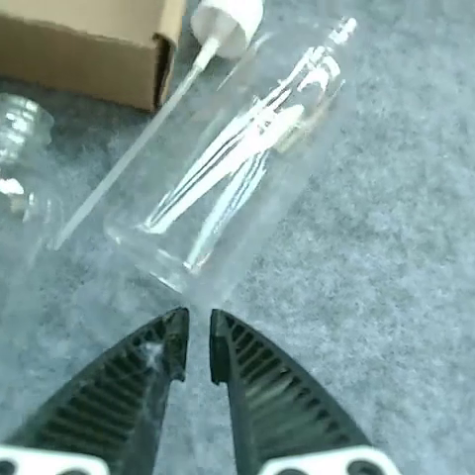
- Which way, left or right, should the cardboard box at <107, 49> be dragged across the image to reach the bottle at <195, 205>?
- right
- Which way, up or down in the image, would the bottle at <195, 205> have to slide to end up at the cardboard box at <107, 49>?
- up
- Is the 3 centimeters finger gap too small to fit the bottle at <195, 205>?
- yep
